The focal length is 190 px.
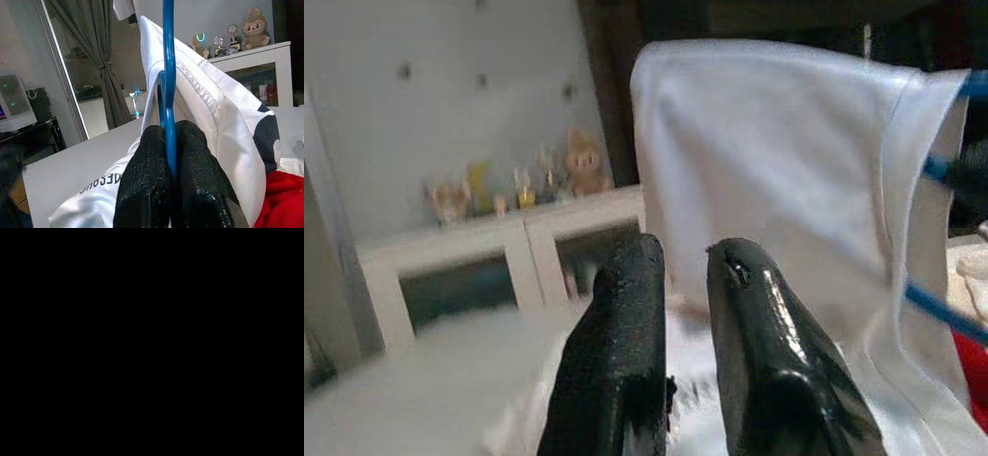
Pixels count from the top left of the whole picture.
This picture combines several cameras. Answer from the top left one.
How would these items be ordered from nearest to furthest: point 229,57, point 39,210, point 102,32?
point 39,210 → point 229,57 → point 102,32

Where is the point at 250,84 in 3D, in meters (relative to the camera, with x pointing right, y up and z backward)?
(0.529, 0.147, -1.005)

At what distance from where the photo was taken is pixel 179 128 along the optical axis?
0.292 feet

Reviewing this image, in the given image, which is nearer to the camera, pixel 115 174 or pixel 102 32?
pixel 115 174

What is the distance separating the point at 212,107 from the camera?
0.140 meters

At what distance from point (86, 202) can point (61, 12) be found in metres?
1.620

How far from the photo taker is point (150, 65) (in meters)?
0.126

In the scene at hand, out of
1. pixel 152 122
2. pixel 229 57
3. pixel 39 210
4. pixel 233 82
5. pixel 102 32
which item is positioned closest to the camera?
pixel 152 122

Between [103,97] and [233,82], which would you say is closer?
[233,82]

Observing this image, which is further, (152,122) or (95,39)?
(95,39)

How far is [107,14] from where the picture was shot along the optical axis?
1365mm

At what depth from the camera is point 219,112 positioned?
0.471ft

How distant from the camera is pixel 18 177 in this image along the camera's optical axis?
0.173m

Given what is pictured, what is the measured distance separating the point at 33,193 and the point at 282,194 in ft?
1.705

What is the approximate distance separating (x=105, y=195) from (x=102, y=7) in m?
1.454

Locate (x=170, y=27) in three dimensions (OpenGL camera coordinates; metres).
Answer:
(0.008, 0.035, -0.077)

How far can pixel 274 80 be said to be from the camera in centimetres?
93.0

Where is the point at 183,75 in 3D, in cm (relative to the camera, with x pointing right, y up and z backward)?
(2.3, 2.7, -13.8)

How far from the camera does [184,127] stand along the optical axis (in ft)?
0.293

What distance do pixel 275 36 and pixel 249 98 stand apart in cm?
118.1

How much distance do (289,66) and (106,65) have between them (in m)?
1.170

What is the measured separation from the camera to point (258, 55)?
35.98 inches

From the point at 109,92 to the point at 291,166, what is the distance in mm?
1351
